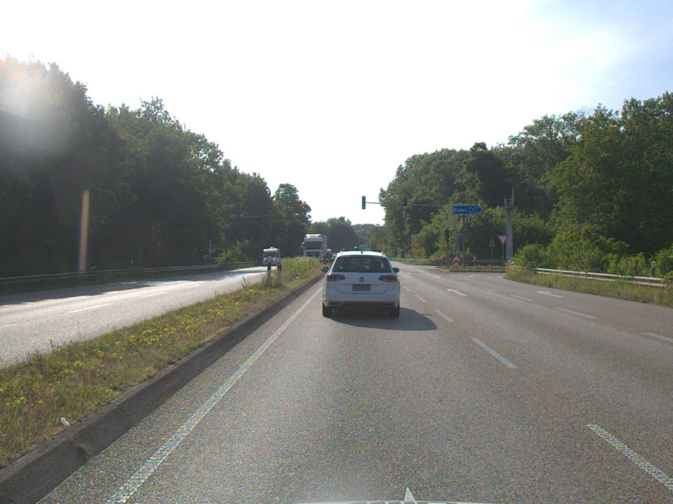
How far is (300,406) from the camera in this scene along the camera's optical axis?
6.83 m

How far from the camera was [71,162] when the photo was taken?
4238 cm

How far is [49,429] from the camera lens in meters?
5.21

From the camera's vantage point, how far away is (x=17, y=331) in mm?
13256

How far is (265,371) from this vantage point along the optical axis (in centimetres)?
872

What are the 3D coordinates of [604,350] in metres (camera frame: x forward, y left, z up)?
(10.78, -4.28, -1.50)

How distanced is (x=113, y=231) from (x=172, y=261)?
17.3 meters

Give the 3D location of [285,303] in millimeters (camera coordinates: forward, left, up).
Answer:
(18951, 1388, -1347)

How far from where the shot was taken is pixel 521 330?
13479 mm

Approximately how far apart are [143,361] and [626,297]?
19.6 meters

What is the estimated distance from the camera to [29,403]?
19.4 feet

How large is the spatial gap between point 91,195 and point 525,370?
120 feet

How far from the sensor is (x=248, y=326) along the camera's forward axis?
12719 mm

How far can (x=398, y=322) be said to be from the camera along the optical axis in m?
14.9

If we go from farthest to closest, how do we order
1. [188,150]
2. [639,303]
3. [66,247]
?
[188,150] > [66,247] > [639,303]

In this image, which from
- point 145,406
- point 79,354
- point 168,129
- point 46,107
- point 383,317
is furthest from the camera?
point 168,129

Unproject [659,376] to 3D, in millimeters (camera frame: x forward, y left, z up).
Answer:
(8517, -4082, -1508)

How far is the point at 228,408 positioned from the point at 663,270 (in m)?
19.8

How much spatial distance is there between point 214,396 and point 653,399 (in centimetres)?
465

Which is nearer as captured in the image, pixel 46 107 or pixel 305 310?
pixel 305 310

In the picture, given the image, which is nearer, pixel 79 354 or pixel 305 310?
pixel 79 354

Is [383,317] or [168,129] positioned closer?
[383,317]

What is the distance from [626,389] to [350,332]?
19.7ft
